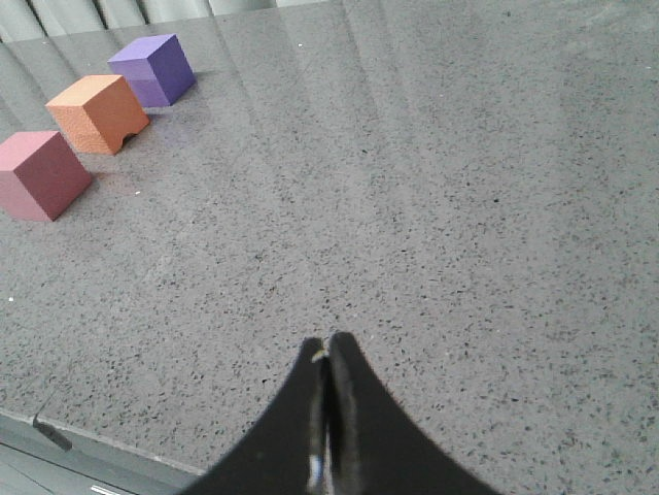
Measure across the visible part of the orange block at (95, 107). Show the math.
Actual size ≈ 7.9 cm
Endpoints: (77, 82), (122, 145)
Size in pixels = √((122 − 77)² + (145 − 82)²) = 77 px
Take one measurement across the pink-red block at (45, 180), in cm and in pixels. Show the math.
Actual size ≈ 8.0 cm
Endpoints: (45, 131), (45, 220)
Size in pixels = 220 − 131 = 89 px
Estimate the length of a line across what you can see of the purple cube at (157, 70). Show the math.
Actual size ≈ 7.9 cm
Endpoints: (135, 40), (177, 97)
Size in pixels = √((177 − 135)² + (97 − 40)²) = 71 px
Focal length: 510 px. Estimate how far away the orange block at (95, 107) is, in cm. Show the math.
Distance from the camera = focal length × actual size / size in pixels = 510 × 7.9 / 77 = 52.3 cm
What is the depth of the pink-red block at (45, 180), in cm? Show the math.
Distance from the camera = focal length × actual size / size in pixels = 510 × 8.0 / 89 = 45.8 cm
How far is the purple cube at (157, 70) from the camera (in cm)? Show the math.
Distance from the camera = focal length × actual size / size in pixels = 510 × 7.9 / 71 = 56.7 cm
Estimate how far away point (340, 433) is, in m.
0.089
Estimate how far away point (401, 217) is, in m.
0.357
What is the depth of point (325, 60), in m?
0.581
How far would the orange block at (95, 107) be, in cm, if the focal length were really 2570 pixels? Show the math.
Distance from the camera = focal length × actual size / size in pixels = 2570 × 7.9 / 77 = 263.7 cm
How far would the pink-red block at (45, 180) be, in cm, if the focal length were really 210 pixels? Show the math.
Distance from the camera = focal length × actual size / size in pixels = 210 × 8.0 / 89 = 18.9 cm
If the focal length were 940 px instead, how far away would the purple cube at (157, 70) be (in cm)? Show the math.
Distance from the camera = focal length × actual size / size in pixels = 940 × 7.9 / 71 = 104.6 cm
